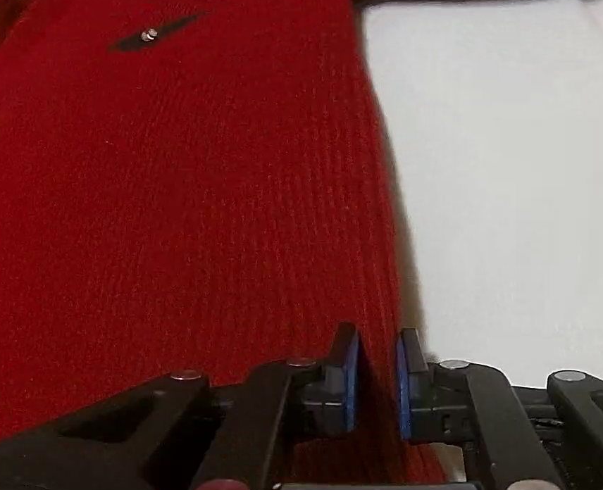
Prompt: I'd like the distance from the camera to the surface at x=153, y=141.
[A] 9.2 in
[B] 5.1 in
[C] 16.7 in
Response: A

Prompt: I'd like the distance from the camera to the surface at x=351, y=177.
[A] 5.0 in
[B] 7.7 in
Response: B

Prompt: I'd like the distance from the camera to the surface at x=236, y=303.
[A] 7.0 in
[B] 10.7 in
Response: A

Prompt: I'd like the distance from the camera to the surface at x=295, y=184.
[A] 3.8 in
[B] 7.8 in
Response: B

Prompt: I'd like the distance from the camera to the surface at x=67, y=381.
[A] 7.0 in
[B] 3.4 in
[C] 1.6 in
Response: A

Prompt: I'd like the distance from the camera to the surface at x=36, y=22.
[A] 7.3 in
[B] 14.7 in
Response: B

